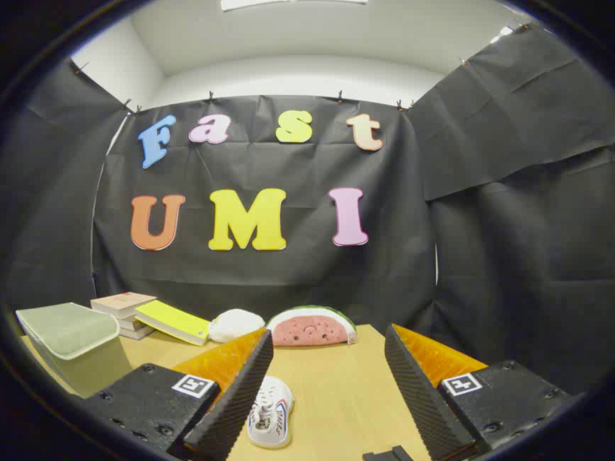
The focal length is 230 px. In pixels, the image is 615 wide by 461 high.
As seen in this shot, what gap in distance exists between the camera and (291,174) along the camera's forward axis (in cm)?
108.9

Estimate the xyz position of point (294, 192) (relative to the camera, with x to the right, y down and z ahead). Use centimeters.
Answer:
(-6.2, -20.6, 107.1)

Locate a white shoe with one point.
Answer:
[272,411]

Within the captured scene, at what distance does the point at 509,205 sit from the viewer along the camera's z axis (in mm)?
585

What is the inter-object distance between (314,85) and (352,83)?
28.3 centimetres

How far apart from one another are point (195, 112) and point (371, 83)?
48.70 inches

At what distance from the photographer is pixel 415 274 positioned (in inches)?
39.80

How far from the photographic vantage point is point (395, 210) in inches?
42.53

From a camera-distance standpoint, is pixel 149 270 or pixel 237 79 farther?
pixel 237 79

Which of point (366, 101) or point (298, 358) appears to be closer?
point (298, 358)

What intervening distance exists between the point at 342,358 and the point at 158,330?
651 mm

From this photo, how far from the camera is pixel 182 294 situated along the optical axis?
2.989 feet

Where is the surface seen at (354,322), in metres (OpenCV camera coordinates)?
(0.212, 0.495, 0.978)

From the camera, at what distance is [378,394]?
1.062ft

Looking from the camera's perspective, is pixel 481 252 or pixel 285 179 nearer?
pixel 481 252

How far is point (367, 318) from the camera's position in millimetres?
989

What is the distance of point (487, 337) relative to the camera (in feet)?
1.978

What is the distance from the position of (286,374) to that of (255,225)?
0.738 m
